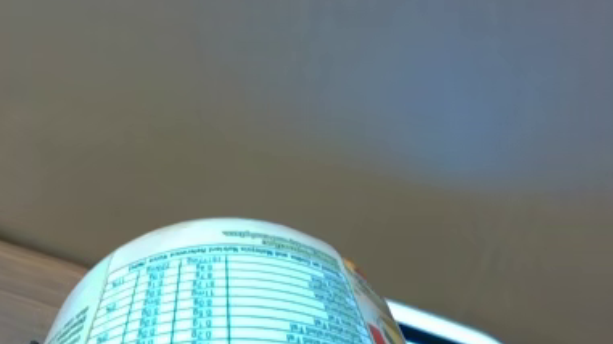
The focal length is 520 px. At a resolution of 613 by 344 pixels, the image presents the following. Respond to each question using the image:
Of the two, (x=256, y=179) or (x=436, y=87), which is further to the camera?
(x=256, y=179)

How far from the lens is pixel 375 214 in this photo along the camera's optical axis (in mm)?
234

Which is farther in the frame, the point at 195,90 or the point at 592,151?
the point at 195,90

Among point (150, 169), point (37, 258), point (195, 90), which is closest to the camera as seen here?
point (195, 90)

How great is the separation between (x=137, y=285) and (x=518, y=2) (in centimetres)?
14.8

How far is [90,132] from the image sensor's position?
0.250 metres

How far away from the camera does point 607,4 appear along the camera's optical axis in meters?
0.166

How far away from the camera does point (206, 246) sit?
0.264 ft

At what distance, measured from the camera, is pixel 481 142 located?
20.1 cm

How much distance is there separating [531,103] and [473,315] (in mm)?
111

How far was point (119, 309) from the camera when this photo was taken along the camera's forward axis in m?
0.071

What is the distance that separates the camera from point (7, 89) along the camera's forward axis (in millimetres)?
248

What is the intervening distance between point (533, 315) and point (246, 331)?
21.2 cm

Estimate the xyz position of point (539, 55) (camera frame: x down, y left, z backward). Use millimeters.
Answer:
(-37, -73, -179)

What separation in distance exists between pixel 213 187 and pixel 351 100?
8.4cm

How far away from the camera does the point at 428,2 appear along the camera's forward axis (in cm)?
17.7

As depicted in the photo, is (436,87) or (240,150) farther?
(240,150)

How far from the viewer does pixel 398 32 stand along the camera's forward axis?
0.608ft

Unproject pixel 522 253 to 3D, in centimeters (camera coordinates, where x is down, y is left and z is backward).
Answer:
(3.3, -8.7, -22.6)

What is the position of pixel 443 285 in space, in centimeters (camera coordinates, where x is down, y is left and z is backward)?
(5.2, -6.1, -24.8)

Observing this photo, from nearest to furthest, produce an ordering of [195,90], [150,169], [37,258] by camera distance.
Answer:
1. [195,90]
2. [150,169]
3. [37,258]

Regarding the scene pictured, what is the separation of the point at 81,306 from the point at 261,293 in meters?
0.029

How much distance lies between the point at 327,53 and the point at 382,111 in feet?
0.100
